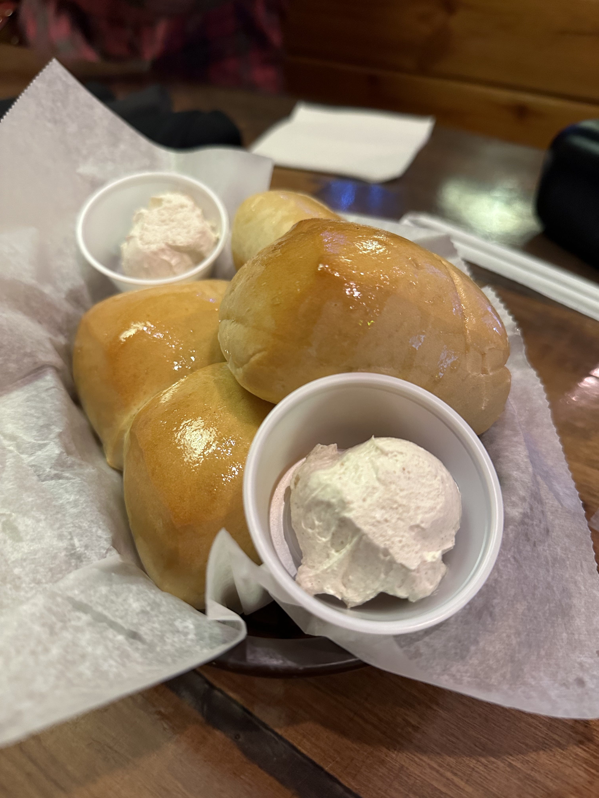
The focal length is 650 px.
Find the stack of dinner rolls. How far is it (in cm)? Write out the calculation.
Pixel: (265, 351)
Edges: (105, 453), (447, 262)
Size in the image = sqrt((447 - 105)**2 + (453 - 262)**2) = 392 px
Actual size ~ 11.2 cm
Depth = focal length * actual size / size in the image = 650 * 11.2 / 392 = 18.6 cm
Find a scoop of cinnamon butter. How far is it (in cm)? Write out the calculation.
Pixel: (374, 519)
Edges: (299, 542), (458, 495)
Size in the image = sqrt((458 - 299)**2 + (542 - 495)**2) = 166 px
Actual size ~ 4.1 cm
Depth = focal length * actual size / size in the image = 650 * 4.1 / 166 = 16.1 cm
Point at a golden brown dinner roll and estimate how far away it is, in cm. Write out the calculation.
Pixel: (362, 319)
Edges: (226, 293), (506, 348)
Size in the image = sqrt((506 - 226)**2 + (348 - 293)**2) = 285 px
Actual size ~ 7.9 cm
Depth = focal length * actual size / size in the image = 650 * 7.9 / 285 = 18.0 cm
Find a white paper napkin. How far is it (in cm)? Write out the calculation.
Pixel: (346, 140)
Edges: (255, 142), (426, 142)
Size in the image = 426 - 255 = 171 px
Actual size ~ 10.1 cm
Depth = focal length * actual size / size in the image = 650 * 10.1 / 171 = 38.4 cm
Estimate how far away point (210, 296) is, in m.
0.233
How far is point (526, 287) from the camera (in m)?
0.292
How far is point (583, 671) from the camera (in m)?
0.174
